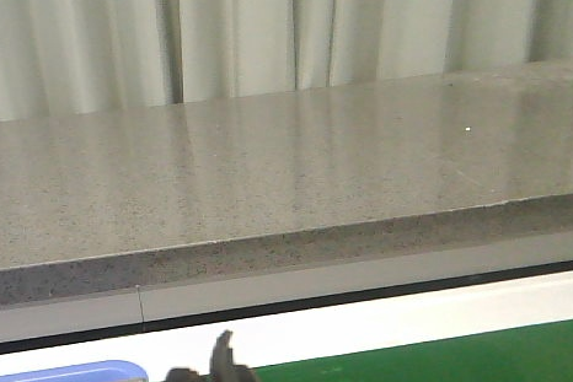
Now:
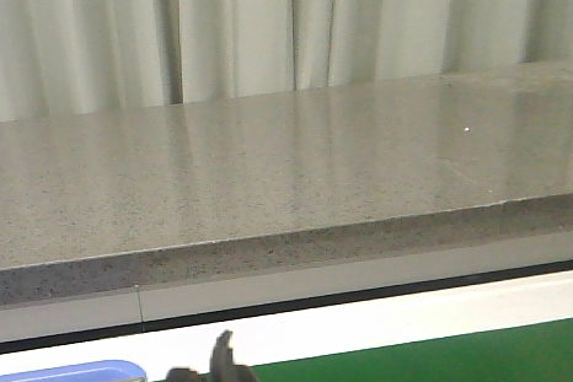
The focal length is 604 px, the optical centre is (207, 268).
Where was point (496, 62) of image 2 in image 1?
[497, 61]
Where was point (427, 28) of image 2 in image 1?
[428, 28]
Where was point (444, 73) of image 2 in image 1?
[446, 72]
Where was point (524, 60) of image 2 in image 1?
[526, 60]
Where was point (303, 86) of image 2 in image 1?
[304, 86]
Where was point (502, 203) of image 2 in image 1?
[504, 203]
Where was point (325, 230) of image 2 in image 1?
[326, 230]
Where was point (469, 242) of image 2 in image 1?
[470, 242]
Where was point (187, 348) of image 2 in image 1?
[187, 348]
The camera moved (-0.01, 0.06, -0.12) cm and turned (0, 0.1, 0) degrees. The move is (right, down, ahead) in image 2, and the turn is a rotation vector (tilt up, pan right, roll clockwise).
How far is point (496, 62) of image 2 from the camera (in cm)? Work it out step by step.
In image 1: (497, 61)
Lens distortion: small
With the camera's turn undone = (497, 61) rotated by (0, -0.1, 0) degrees = (496, 61)
Disparity in y = 61 - 62 = -1 px, too small to triangulate
Depth by eye ≈ 119.1 cm
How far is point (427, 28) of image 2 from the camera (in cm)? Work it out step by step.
In image 1: (428, 28)
Lens distortion: small
With the camera's turn undone = (428, 28) rotated by (0, -0.1, 0) degrees = (427, 28)
Disparity in x = 427 - 427 = 0 px, too small to triangulate
Depth by eye ≈ 112.9 cm
